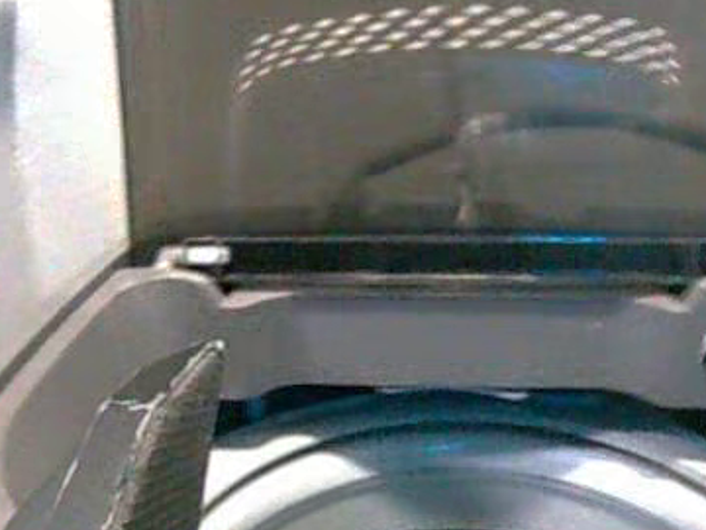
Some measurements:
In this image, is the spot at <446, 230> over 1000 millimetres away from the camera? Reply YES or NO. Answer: NO.
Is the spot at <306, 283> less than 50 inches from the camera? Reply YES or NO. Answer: YES.
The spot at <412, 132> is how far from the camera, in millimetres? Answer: 502 millimetres.
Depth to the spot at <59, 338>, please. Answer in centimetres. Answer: 40.9 centimetres.
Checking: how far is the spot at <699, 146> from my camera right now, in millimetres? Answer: 478 millimetres.
